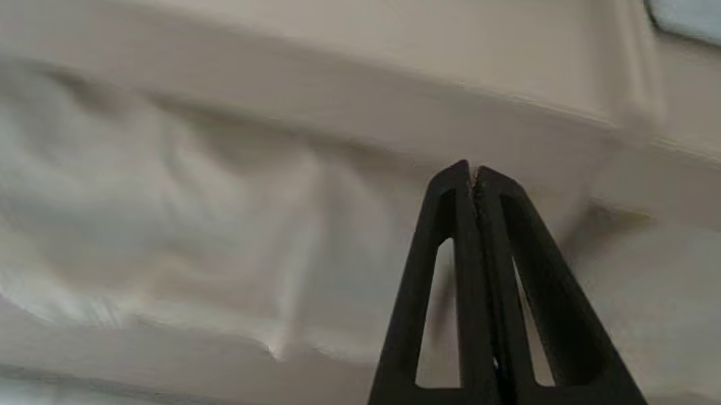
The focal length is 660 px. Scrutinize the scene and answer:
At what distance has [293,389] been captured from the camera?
108.3cm

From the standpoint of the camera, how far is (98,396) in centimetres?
117.2

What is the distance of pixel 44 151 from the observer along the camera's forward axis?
82.4cm

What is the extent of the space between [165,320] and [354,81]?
0.498m

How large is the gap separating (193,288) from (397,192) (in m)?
0.298

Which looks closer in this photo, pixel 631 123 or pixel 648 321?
pixel 631 123

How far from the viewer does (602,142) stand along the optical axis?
0.556m

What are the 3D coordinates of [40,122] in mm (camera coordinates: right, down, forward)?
(-375, -94, 817)

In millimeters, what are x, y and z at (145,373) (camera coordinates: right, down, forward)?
(-346, 279, 1103)

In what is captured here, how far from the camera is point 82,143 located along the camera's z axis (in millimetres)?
819

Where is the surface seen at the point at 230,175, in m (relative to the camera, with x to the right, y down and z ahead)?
(-0.152, -0.032, 0.807)

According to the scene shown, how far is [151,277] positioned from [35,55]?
0.392m

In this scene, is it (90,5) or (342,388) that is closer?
(90,5)

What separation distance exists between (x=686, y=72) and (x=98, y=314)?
0.762 metres

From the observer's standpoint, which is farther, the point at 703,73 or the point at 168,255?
the point at 168,255

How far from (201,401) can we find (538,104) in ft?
2.933

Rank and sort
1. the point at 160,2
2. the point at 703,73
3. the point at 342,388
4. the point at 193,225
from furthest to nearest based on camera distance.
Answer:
the point at 342,388 > the point at 193,225 > the point at 703,73 > the point at 160,2

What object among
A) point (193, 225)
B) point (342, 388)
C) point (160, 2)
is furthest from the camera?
point (342, 388)

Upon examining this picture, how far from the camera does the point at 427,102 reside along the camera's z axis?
1.774ft

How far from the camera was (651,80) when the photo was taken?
0.532 m

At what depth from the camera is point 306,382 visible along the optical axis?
1.052 m

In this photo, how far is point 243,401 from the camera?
1.164 meters

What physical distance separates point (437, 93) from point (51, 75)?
0.515 meters
